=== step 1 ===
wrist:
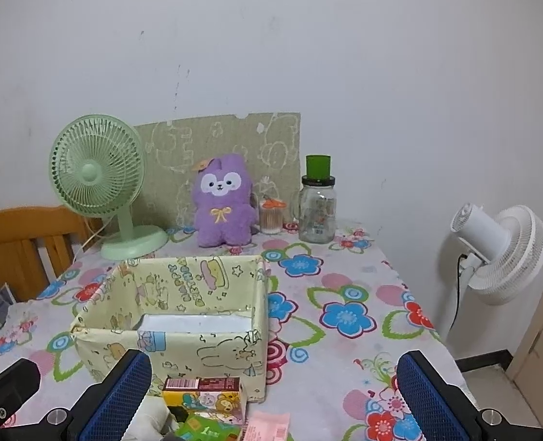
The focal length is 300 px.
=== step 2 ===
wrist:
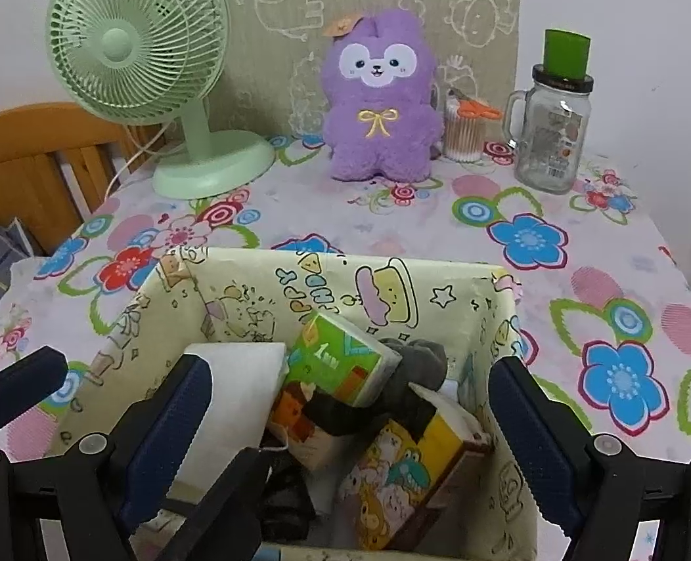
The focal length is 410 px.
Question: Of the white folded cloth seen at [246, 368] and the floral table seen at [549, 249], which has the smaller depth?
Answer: The white folded cloth is closest.

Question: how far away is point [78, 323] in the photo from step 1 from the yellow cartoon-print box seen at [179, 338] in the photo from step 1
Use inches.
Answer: I get 5 inches.

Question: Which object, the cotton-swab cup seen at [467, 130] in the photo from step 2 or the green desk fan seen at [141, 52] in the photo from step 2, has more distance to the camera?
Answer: I think the cotton-swab cup.

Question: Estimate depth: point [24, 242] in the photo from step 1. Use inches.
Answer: Point [24, 242] in the photo from step 1 sits about 29 inches away.

